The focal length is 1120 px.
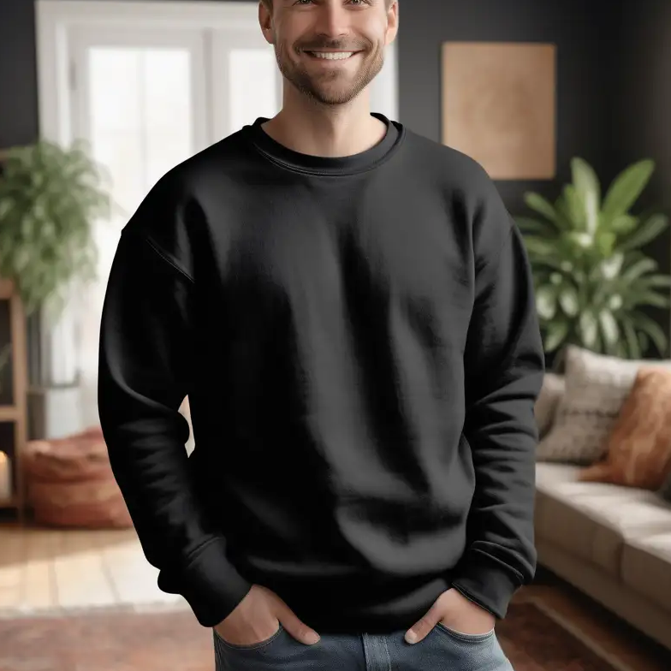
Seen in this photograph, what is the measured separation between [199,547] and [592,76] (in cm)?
495

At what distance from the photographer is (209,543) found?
1264 millimetres

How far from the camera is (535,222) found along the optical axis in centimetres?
527

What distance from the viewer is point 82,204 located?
490 centimetres

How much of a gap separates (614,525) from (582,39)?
3.16 metres

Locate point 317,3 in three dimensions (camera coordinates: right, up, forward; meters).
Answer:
(-0.02, 0.37, 1.25)

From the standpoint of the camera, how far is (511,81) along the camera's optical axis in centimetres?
560

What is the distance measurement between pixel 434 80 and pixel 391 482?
4.56 m

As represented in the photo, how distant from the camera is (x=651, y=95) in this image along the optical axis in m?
5.33

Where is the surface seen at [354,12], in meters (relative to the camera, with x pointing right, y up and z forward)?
(0.02, 0.37, 1.26)

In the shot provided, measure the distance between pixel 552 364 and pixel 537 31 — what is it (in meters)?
1.69

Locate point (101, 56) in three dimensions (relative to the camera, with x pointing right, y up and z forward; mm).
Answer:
(-1128, 1346, 5339)

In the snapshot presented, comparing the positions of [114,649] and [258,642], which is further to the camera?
[114,649]

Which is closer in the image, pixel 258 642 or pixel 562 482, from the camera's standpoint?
pixel 258 642

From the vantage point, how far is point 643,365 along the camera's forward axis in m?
4.23

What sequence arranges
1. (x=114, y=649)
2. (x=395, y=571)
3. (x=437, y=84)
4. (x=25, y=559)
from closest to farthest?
1. (x=395, y=571)
2. (x=114, y=649)
3. (x=25, y=559)
4. (x=437, y=84)

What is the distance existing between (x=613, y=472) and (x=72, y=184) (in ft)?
8.56

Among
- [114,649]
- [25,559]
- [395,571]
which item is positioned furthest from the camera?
[25,559]

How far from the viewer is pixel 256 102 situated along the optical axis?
5.51m

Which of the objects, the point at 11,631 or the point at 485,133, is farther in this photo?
the point at 485,133

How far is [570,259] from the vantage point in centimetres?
505

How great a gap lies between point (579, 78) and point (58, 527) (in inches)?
133

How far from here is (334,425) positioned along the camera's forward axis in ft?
4.07
